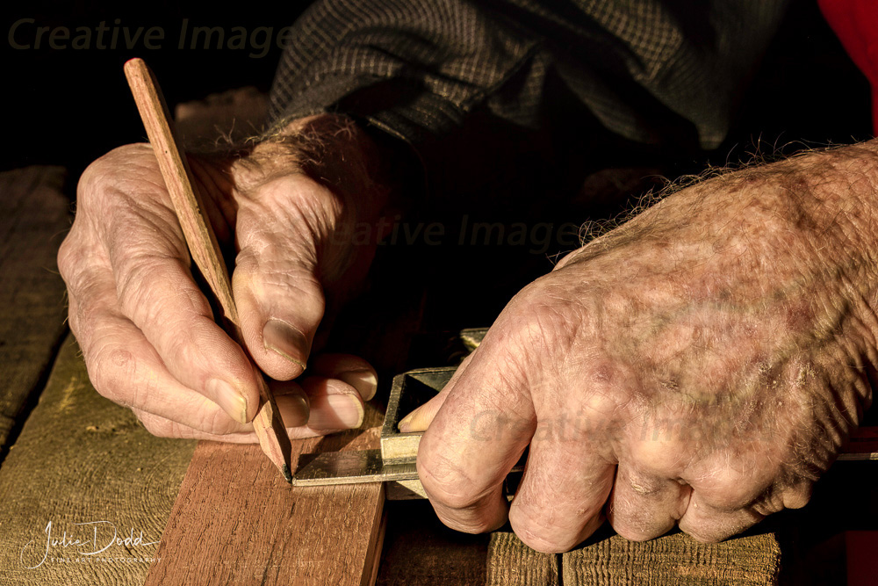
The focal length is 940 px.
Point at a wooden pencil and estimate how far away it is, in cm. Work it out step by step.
Location: (202, 242)
Opposite edges: (132, 59), (290, 481)
Size in pixels = √((290 − 132)² + (481 − 59)²) = 451 px
Actual size ≈ 12.5 cm
Depth = focal length × actual size ÷ size in pixels = 940 × 12.5 ÷ 451 = 26.1 cm
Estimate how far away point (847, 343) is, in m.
0.23
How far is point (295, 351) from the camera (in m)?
0.26
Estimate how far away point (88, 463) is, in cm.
30.8
